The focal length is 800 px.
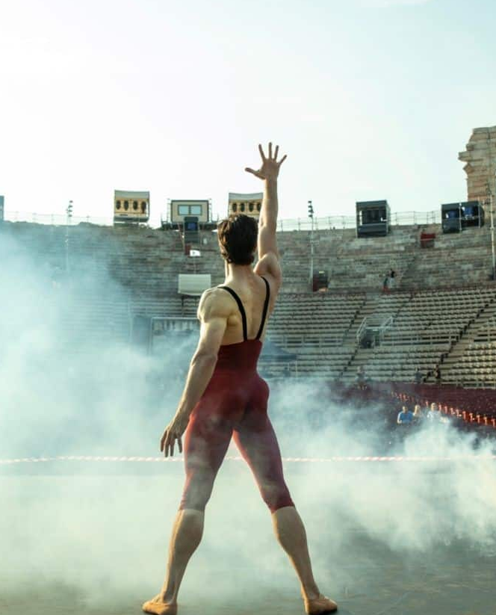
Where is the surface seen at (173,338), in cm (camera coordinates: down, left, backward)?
(117, 277, -2965)

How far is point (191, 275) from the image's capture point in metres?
43.3

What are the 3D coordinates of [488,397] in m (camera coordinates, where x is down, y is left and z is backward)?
(2.31, -6.14, -20.37)

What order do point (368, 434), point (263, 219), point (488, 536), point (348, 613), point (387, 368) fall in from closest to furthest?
1. point (348, 613)
2. point (263, 219)
3. point (488, 536)
4. point (368, 434)
5. point (387, 368)

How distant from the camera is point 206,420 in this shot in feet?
14.1

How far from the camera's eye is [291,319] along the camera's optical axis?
3929 cm

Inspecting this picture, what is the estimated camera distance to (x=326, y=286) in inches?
1757

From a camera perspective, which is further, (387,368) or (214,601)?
(387,368)

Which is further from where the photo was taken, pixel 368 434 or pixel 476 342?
pixel 476 342

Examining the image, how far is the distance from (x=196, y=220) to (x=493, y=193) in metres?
19.0

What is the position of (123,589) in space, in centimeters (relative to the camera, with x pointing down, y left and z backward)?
(161, 71, -452)

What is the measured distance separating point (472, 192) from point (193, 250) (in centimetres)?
1878

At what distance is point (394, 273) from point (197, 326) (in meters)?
15.8

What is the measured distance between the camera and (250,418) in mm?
4395

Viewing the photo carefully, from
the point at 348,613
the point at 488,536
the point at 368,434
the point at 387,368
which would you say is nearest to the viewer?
the point at 348,613

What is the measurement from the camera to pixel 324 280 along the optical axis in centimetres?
4514

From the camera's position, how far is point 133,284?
43.6m

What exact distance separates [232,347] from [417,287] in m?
39.0

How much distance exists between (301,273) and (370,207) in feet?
20.4

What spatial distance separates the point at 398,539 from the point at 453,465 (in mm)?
5253

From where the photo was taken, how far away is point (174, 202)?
169 ft

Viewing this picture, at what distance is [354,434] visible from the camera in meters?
16.2

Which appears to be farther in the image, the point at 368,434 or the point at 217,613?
the point at 368,434
